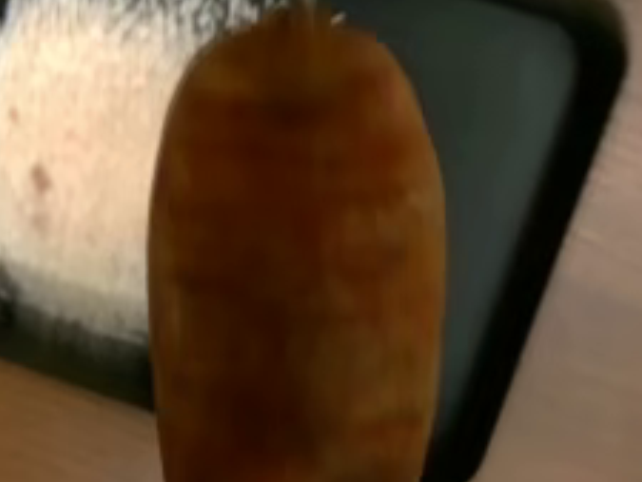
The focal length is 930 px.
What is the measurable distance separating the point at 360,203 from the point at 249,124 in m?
0.010

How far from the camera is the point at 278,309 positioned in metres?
0.069

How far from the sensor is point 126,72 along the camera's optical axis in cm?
35.7

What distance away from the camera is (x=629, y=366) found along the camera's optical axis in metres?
0.349

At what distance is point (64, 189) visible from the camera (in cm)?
36.6

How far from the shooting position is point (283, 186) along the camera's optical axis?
0.227ft

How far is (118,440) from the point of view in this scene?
15.02 inches

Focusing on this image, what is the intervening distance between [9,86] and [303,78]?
1.054ft

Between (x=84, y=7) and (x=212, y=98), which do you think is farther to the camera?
(x=84, y=7)

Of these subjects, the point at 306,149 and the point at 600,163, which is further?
the point at 600,163

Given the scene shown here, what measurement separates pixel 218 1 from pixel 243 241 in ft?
0.985

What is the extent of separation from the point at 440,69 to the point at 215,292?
29.0cm

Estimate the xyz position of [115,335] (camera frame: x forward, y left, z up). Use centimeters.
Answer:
(37.4, 8.4, -3.8)

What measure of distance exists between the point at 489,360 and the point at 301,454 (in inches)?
11.54

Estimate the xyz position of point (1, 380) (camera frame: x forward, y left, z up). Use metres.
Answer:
(0.385, 0.135, -0.059)

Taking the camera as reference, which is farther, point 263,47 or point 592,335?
point 592,335

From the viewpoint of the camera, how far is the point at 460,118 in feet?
1.140

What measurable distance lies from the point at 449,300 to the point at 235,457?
28.9cm

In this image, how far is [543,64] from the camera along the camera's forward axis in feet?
1.123

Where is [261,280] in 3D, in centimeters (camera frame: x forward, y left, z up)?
(6.9, 0.4, -0.3)

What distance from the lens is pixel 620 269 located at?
34.7 centimetres
